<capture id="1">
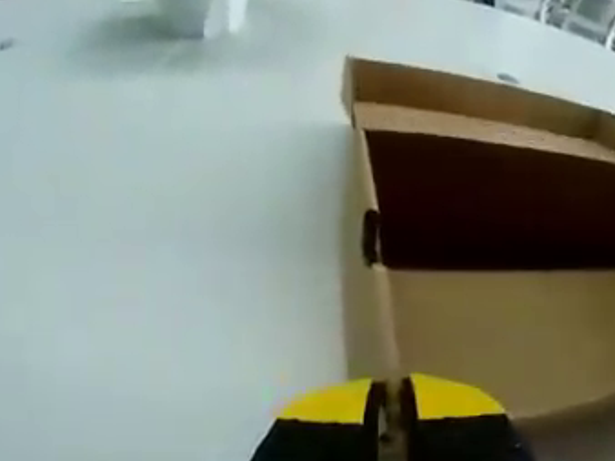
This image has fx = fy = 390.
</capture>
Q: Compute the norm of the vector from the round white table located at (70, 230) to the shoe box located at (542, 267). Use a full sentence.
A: Going straight from the round white table located at (70, 230) to the shoe box located at (542, 267) covers 35.6 centimeters.
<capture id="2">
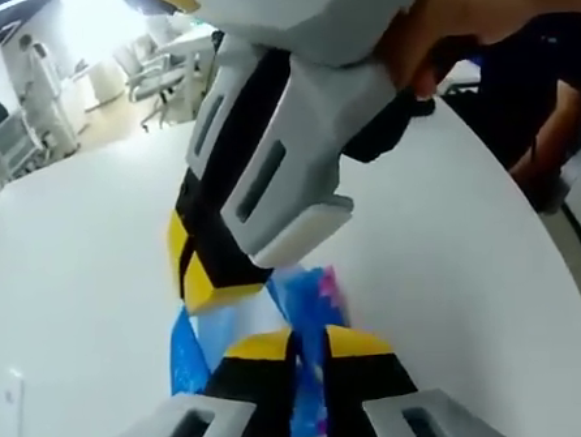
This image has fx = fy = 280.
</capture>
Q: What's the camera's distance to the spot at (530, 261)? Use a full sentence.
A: The z-distance from the camera to the spot at (530, 261) is 17.2 centimeters.
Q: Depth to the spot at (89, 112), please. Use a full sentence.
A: The distance from the camera to the spot at (89, 112) is 318.0 centimeters.
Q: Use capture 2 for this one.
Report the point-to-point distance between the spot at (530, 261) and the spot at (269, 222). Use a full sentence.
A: The spot at (269, 222) lies at a distance from the spot at (530, 261) of about 24.1 centimeters.
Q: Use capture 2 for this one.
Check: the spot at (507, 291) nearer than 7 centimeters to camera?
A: no
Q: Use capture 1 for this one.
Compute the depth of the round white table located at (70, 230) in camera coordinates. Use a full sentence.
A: The round white table located at (70, 230) lies at roughly 25.4 centimeters from the camera.
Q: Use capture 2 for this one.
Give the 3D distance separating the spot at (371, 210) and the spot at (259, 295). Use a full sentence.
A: distance from the spot at (371, 210) to the spot at (259, 295) is roughly 12.4 centimeters
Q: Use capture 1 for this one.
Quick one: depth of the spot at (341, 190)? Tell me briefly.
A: The spot at (341, 190) is at a depth of 29.8 centimeters.
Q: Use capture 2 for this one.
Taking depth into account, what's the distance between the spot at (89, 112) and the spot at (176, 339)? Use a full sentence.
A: As the crow flies, the spot at (89, 112) to the spot at (176, 339) is 464.0 centimeters.
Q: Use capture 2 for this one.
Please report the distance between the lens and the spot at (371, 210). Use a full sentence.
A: Relative to the camera, the spot at (371, 210) sits at a depth of 24.3 centimeters.
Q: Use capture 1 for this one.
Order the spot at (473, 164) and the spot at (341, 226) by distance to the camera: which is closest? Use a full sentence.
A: In the depth comparison of the spot at (473, 164) and the spot at (341, 226), the closer one is the spot at (473, 164).
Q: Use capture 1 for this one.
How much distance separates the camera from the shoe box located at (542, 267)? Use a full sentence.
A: The shoe box located at (542, 267) sits 24.3 centimeters from the camera.
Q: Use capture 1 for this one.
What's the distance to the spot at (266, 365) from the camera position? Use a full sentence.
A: The spot at (266, 365) has a depth from the camera of 20.2 centimeters.
